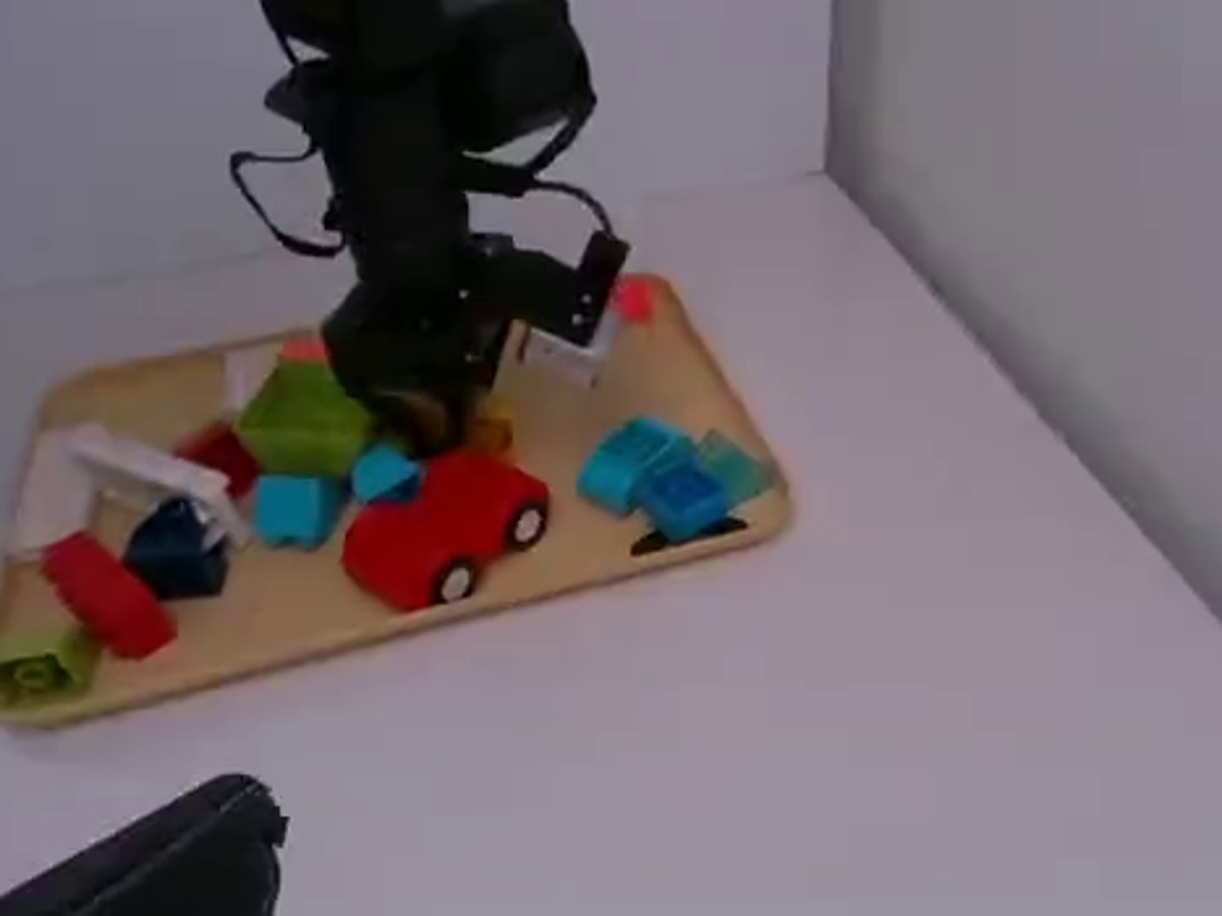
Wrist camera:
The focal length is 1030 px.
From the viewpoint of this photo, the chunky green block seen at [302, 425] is 51.9 cm away.
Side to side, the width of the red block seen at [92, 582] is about 2.8 cm.
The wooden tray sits 48.0 cm from the camera.
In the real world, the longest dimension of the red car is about 9.3 cm.
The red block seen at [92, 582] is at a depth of 44.6 cm.
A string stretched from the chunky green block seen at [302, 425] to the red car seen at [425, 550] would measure 10.8 cm.
